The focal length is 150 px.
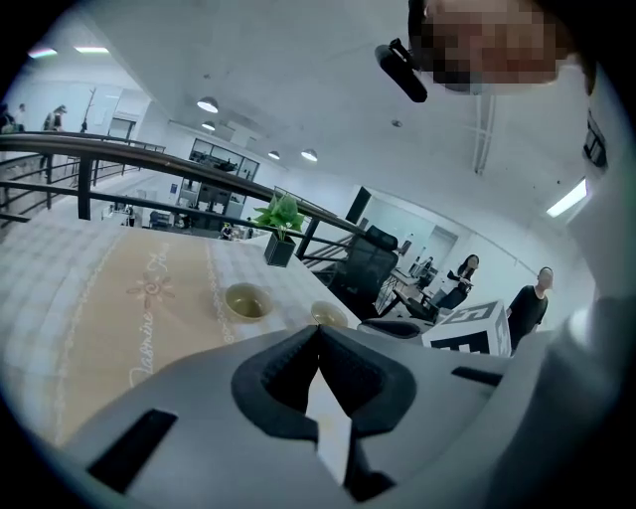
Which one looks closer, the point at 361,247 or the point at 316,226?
the point at 316,226

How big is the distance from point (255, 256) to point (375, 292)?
1255 mm

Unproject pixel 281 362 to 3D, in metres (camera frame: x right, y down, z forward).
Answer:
(-0.018, 0.057, 0.066)

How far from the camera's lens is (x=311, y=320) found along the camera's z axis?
1.387 feet

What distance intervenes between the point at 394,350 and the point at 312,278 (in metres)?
0.611

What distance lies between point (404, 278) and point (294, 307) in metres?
1.928

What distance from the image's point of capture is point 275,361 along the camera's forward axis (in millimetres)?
63

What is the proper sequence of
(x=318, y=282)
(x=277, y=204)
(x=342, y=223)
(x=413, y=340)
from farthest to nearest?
(x=342, y=223)
(x=318, y=282)
(x=277, y=204)
(x=413, y=340)

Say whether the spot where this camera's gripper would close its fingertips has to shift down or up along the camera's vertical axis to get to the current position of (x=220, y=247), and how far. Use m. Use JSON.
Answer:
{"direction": "up", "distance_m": 0.074}

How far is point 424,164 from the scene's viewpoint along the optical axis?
269.8cm

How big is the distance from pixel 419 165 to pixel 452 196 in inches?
40.03

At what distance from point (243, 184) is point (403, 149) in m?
3.747

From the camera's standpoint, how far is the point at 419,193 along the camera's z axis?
304.9 centimetres

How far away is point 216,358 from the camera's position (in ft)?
0.184

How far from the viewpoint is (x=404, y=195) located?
337.5 centimetres

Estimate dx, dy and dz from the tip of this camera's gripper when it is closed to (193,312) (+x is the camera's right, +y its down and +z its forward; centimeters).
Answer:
(-27.5, 7.8, 14.9)

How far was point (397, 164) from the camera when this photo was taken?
314.6 cm

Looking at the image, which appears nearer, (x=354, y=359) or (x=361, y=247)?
(x=354, y=359)

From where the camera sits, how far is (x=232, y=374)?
4.8cm

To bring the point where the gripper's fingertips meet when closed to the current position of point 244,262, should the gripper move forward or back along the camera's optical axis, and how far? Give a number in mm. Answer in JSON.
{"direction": "forward", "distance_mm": 422}

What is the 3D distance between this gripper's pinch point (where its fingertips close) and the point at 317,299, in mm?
446

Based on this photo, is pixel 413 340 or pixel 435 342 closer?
pixel 435 342

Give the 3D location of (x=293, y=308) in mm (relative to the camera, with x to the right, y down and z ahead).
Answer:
(-69, 171, 437)

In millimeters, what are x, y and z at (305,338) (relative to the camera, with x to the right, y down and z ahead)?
(-7, 54, 87)

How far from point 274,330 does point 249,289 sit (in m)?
0.122

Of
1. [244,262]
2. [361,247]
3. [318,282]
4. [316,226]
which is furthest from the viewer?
[361,247]

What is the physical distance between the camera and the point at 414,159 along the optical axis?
2.772 m
